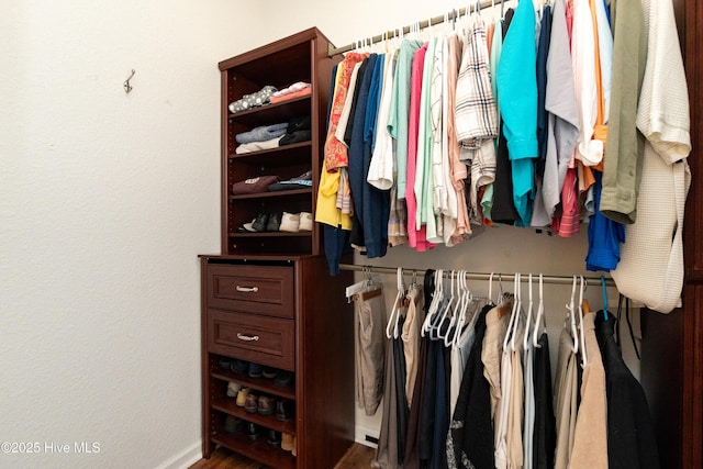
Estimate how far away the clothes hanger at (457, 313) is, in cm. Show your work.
Endpoints: (465, 271), (452, 345)
Real size ≈ 28.1 cm
Size in pixels = sqrt((465 - 452)^2 + (345 - 271)^2) = 75 px
Focal length ≈ 300 px
Depth = focal length * real size / size in pixels = 300 * 28.1 / 75 = 112.4 cm
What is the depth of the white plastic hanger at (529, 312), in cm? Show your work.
Endpoints: (531, 273), (525, 352)
Real size ≈ 24.9 cm
Size in pixels = sqrt((531 - 525)^2 + (352 - 273)^2) = 79 px
Depth = focal length * real size / size in pixels = 300 * 24.9 / 79 = 94.6 cm
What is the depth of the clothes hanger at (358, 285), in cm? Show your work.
Endpoints: (372, 267), (347, 302)
Real size ≈ 19.4 cm
Size in pixels = sqrt((372 - 347)^2 + (302 - 267)^2) = 43 px
Depth = focal length * real size / size in pixels = 300 * 19.4 / 43 = 135.3 cm
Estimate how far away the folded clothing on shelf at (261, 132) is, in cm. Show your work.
Endpoints: (234, 138), (286, 129)
Real size ≈ 26.9 cm
Size in pixels = sqrt((286 - 234)^2 + (138 - 129)^2) = 53 px
Depth = focal length * real size / size in pixels = 300 * 26.9 / 53 = 152.3 cm
